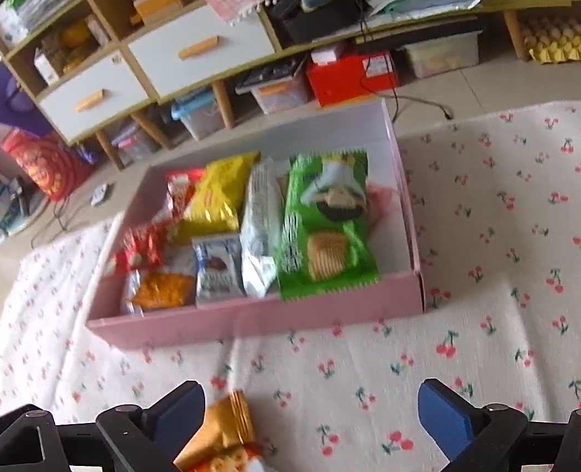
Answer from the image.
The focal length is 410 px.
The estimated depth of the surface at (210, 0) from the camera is 90 cm.
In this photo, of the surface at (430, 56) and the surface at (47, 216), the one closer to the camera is the surface at (430, 56).
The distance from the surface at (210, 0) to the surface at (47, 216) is 106 cm.
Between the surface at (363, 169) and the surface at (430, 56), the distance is 90 cm.
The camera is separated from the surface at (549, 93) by 84 cm.
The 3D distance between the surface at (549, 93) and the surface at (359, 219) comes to 92 cm.
